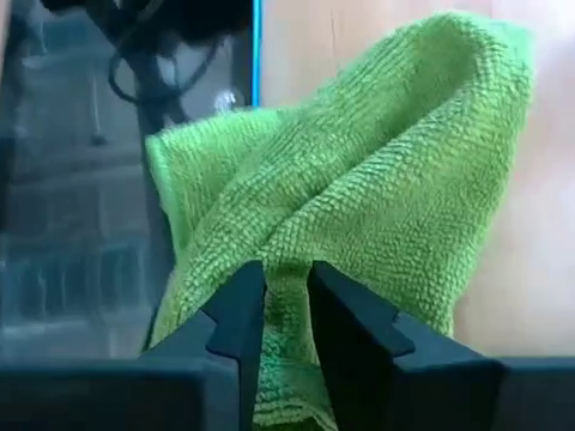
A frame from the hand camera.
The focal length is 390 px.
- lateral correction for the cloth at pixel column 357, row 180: Right by 1.5 cm.
